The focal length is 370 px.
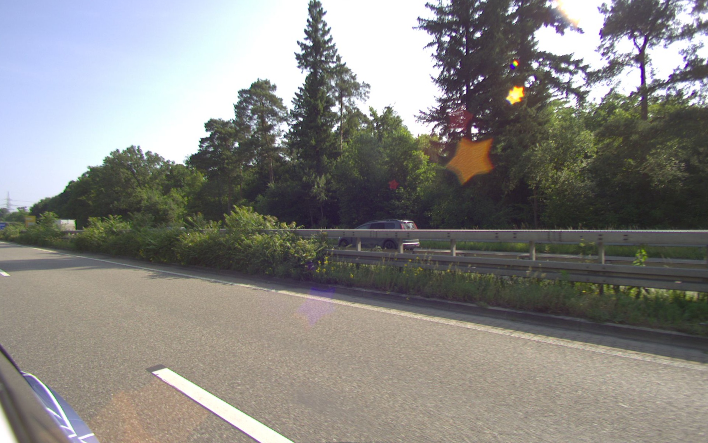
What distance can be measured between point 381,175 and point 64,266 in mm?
30723

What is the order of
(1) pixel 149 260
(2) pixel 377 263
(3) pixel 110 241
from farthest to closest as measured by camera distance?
(3) pixel 110 241 → (1) pixel 149 260 → (2) pixel 377 263

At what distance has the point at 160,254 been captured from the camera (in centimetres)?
1477

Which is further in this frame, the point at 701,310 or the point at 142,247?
the point at 142,247

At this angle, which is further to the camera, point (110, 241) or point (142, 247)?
point (110, 241)

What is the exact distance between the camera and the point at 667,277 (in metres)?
5.31

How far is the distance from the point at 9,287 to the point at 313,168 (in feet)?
132

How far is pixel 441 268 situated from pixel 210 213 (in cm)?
6545

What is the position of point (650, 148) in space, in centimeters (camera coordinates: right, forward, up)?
(1816, 2214, 417)

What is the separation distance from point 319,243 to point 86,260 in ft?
47.6

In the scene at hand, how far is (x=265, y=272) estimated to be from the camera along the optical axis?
10352mm

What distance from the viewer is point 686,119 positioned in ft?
69.1

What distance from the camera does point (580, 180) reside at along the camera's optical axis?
26.6m

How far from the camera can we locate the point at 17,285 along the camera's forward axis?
9.87 m

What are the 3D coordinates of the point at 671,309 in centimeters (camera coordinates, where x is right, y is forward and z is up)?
(450, 512, -120)

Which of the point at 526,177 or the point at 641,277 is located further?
the point at 526,177

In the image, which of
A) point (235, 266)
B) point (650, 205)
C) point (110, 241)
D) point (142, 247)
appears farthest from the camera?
point (650, 205)

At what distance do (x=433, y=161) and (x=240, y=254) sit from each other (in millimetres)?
34677

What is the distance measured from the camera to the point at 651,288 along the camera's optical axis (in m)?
5.85

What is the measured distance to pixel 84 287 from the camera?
9363 millimetres

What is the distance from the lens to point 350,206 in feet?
132

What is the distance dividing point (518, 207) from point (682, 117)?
14.7 m

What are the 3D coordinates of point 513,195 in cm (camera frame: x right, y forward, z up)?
(1504, 3347, 216)
